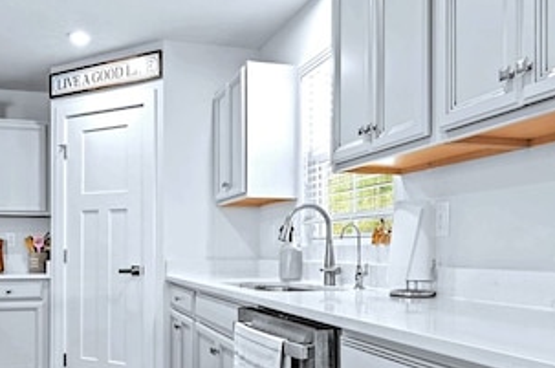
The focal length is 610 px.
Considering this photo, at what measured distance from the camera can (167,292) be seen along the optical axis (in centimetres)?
399

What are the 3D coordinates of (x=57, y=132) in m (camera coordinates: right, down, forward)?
(-1.66, -0.38, 4.50)

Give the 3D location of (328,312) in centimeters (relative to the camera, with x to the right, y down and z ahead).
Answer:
(14, 37, 171)

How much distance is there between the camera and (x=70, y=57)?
177 inches

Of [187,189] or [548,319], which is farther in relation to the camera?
[187,189]

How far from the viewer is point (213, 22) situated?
3.94 meters

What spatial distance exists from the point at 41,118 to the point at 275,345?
14.2ft

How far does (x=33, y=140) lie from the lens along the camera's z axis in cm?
493

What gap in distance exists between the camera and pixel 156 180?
13.5ft

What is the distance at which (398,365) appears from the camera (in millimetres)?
1391

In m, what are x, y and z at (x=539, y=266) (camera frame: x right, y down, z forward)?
(0.77, 0.25, 1.87)

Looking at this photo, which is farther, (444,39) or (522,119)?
(444,39)

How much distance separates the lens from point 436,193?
94.8 inches

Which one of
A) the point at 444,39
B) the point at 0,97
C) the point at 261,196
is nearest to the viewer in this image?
the point at 444,39

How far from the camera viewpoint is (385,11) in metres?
2.20

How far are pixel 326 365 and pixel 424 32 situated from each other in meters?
1.05

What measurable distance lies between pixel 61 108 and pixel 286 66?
1.90m

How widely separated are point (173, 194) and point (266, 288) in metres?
1.38

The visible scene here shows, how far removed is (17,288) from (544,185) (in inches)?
152

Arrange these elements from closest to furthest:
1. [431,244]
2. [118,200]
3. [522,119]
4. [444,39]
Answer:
[522,119] → [444,39] → [431,244] → [118,200]

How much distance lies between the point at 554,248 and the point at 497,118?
44 cm

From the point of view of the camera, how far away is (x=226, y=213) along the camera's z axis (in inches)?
167

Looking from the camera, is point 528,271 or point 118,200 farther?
point 118,200
